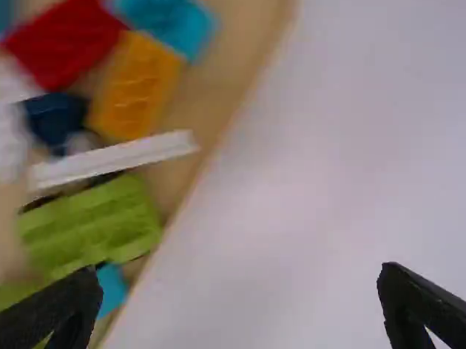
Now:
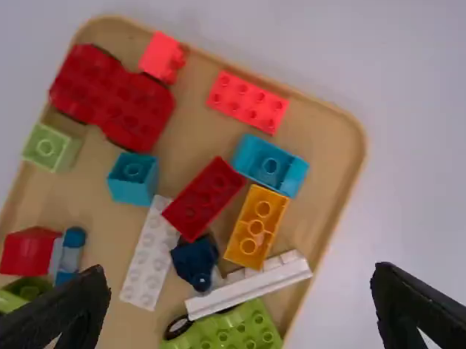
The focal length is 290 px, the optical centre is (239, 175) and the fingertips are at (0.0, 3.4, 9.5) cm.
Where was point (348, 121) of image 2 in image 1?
out of view
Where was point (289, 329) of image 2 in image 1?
[173, 214]
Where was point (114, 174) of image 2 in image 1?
out of view
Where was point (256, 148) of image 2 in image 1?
out of view
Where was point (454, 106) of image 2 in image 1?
out of view
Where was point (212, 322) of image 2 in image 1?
[77, 199]
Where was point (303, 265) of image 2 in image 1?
[183, 138]
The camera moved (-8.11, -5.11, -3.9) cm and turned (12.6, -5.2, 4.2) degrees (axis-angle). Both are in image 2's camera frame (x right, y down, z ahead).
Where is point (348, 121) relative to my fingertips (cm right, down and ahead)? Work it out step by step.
In image 1: out of view, so can't triangulate
Estimated depth ≈ 25.1 cm
Right of the camera = (x − centre x) × depth / focal length = (348 − 239) × 25.1 / 290 = 9.4 cm
Down from the camera = (y − centre y) × depth / focal length = (121 − 175) × 25.1 / 290 = -4.7 cm
Offset = (right, down, depth) − fingertips = (9.4, -4.7, 25.1) − (0.0, 3.4, 9.5) = (9.4, -8.1, 15.6) cm
Between the fingers? no
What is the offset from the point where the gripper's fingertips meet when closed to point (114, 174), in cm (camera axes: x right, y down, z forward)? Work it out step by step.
In image 1: out of view, so can't triangulate
Estimated depth ≈ 23.0 cm
Right of the camera = (x − centre x) × depth / focal length = (114 − 239) × 23.0 / 290 = -9.9 cm
Down from the camera = (y − centre y) × depth / focal length = (174 − 175) × 23.0 / 290 = -0.1 cm
Offset = (right, down, depth) − fingertips = (-9.9, -0.1, 23.0) − (0.0, 3.4, 9.5) = (-9.9, -3.5, 13.5) cm
Between the fingers? no
